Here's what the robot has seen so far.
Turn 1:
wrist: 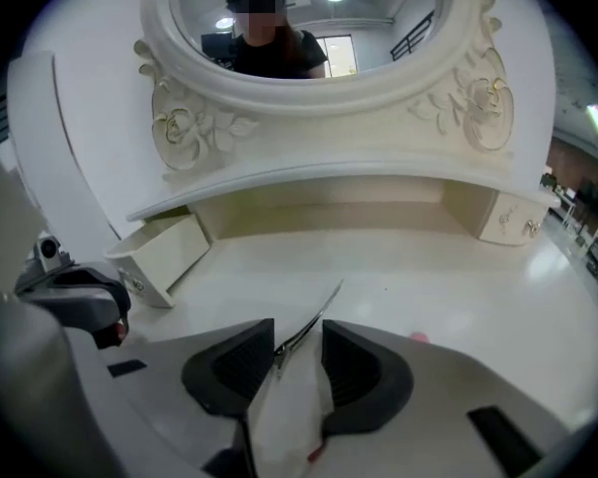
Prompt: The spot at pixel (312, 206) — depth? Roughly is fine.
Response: 261 mm.

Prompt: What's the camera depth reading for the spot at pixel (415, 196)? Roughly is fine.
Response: 219 mm.

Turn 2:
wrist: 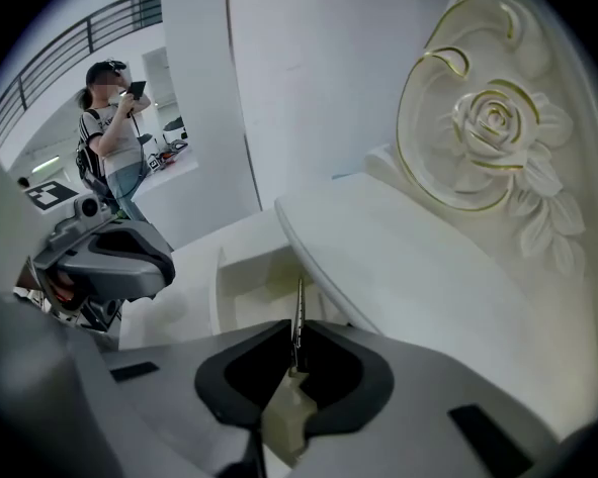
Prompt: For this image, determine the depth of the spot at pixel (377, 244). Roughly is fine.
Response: 101 mm.

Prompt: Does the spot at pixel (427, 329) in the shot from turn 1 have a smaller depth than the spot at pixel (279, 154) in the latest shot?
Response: Yes.

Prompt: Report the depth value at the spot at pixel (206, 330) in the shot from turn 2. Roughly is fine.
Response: 147 mm.

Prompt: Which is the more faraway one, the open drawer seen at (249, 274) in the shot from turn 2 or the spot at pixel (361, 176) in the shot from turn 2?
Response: The spot at pixel (361, 176) in the shot from turn 2.

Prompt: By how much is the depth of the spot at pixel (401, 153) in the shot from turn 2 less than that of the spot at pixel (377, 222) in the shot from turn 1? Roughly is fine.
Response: 77 mm.

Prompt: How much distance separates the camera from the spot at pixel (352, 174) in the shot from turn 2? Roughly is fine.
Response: 186 mm.

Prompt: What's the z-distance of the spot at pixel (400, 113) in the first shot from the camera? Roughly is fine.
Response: 156 mm.

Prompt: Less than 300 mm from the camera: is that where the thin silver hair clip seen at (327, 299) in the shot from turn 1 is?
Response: Yes.

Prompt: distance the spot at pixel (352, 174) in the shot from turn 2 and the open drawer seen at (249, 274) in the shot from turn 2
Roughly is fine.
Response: 173 mm.

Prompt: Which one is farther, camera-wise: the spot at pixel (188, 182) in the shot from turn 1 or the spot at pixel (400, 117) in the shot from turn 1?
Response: The spot at pixel (188, 182) in the shot from turn 1.

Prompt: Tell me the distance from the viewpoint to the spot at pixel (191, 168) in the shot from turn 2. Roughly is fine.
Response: 592 mm.

